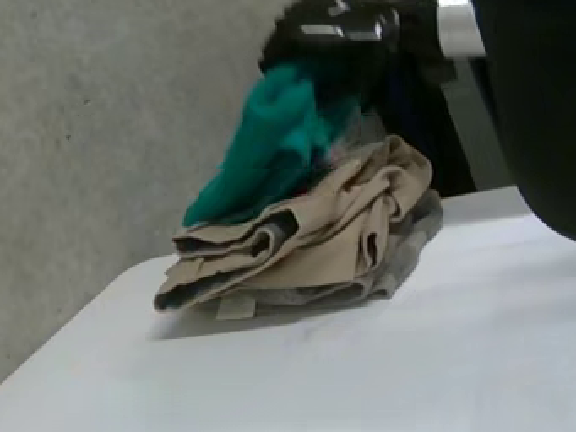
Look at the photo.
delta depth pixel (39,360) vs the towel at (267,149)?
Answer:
183 mm
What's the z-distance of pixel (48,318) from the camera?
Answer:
826 mm
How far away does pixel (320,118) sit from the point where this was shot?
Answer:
600 mm
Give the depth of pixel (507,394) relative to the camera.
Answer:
441 mm
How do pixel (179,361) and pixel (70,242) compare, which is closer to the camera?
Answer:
pixel (179,361)
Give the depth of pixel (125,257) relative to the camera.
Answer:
967 mm
